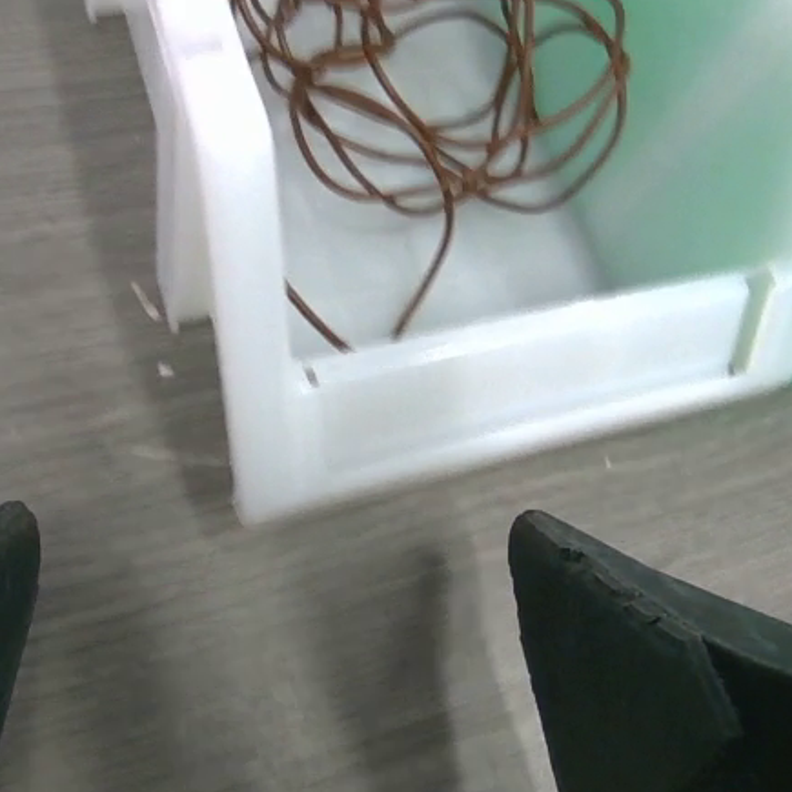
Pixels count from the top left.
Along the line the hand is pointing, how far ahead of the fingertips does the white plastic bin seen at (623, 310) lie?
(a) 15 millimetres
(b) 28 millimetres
b
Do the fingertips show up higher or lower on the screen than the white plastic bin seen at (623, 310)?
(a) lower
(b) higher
a
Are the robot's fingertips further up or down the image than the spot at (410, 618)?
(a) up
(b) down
a
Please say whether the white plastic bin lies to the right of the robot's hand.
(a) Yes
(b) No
a
